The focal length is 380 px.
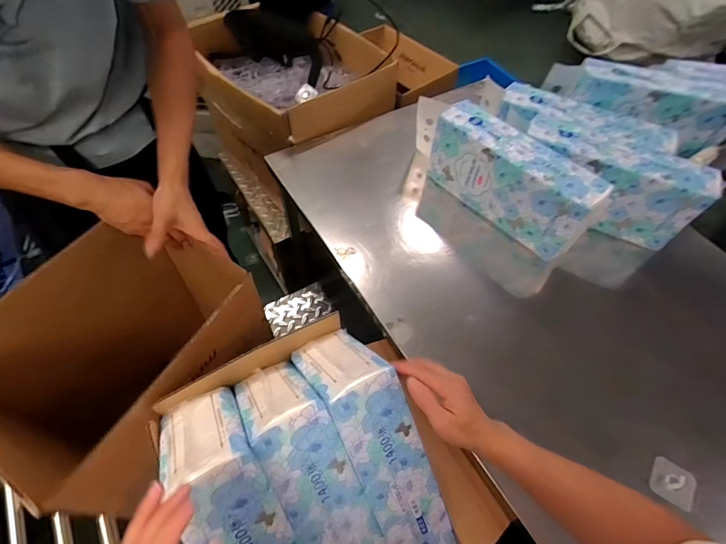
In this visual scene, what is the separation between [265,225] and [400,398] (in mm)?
937

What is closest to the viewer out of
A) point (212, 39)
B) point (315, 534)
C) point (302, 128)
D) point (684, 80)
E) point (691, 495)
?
point (315, 534)

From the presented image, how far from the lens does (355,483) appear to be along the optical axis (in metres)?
0.450

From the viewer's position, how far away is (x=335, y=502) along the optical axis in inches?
17.57

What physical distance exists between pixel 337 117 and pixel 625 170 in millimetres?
690

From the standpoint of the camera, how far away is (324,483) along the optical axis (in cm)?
44.0

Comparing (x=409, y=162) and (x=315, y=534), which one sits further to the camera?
(x=409, y=162)

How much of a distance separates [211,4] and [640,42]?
2.112m

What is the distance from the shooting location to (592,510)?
368mm

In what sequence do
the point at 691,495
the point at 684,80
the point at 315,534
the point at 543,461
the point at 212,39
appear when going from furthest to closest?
the point at 212,39
the point at 684,80
the point at 691,495
the point at 315,534
the point at 543,461

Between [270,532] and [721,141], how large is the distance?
1043mm

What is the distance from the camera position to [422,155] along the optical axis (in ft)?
3.038

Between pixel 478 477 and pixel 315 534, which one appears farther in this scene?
pixel 478 477

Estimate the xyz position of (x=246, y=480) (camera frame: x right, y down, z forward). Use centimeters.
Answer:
(-11.8, 21.0, 38.6)

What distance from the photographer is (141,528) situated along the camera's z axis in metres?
0.270

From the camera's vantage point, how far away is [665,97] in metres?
0.737

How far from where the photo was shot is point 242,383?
1.737 feet

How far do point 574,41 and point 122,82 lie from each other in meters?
2.489

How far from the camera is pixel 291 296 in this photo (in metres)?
1.074

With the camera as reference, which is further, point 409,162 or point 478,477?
point 409,162

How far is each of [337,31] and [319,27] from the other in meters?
0.054

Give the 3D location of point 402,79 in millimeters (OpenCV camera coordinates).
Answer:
(129, -631, 1254)

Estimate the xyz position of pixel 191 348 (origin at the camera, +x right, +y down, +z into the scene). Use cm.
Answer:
(-22.7, 10.1, 50.5)
